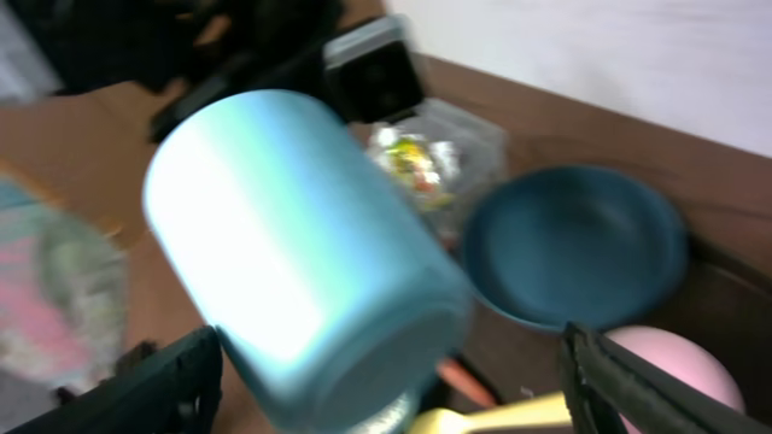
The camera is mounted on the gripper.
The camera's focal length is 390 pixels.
Relative to the gripper, how far over to the left or right is the blue plate at <574, 240>?
[a] left: 21.3 cm
[b] right: 21.3 cm
[b]
Tool tip moves 50 cm along its heading. Still short of the blue plate at <574, 240> afterwards?
[a] No
[b] Yes
[a]
